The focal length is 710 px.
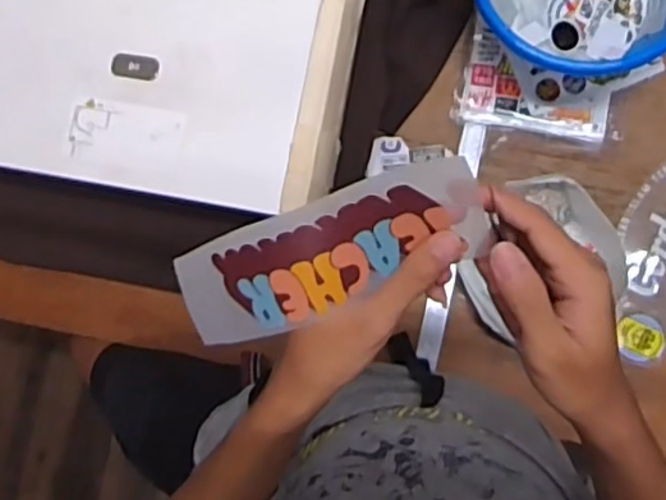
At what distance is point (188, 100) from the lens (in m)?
0.702

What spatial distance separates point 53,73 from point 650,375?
71.1 centimetres

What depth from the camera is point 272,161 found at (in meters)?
0.690

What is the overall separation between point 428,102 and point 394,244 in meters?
0.496

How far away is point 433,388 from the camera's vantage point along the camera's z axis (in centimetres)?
61.8

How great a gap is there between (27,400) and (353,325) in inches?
57.50

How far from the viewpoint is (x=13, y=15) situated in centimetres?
72.9

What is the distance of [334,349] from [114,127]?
43.1cm

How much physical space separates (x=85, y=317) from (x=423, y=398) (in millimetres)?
463

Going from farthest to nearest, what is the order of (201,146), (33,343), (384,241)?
1. (33,343)
2. (201,146)
3. (384,241)

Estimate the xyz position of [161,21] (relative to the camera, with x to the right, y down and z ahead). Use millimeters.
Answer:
(-168, -225, 704)

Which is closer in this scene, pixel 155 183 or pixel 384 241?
pixel 384 241

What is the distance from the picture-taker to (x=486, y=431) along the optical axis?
54.8cm

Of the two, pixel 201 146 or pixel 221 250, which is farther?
pixel 201 146

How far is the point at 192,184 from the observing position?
70.1cm

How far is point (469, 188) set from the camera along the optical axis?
1.195 ft

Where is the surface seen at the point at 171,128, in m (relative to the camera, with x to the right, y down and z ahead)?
(-0.158, -0.119, 0.704)

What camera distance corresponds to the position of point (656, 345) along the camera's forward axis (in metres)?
0.787

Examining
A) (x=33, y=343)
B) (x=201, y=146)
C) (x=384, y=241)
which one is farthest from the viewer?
(x=33, y=343)

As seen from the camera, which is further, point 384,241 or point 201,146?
point 201,146

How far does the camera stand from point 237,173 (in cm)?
69.6

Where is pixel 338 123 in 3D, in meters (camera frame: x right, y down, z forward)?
(0.005, -0.125, 0.704)

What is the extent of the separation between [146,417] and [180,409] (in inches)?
1.58
